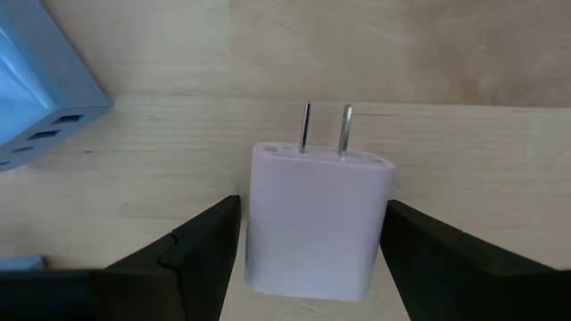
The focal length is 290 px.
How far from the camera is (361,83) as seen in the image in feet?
0.333

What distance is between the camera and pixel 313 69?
100 mm

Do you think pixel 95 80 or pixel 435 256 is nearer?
pixel 435 256

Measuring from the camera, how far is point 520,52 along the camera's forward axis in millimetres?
100

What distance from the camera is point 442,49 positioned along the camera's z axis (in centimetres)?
9.9

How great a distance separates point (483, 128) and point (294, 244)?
3.18 inches

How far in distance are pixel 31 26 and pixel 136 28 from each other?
0.028 m

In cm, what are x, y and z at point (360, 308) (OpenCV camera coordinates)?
(3.2, 6.2, 12.0)

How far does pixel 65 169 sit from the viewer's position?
107 mm

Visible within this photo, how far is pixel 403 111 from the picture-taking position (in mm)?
104

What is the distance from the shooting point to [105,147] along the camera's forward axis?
0.105 metres

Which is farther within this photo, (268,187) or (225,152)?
(225,152)

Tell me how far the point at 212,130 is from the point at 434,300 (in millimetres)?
85

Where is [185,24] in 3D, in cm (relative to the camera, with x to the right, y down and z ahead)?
(-3.3, -4.5, 9.7)

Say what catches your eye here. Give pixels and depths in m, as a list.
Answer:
- pale pink plug adapter (318, 218): 0.085 m

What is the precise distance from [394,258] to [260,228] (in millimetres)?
44

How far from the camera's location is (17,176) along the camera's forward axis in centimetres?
10.7
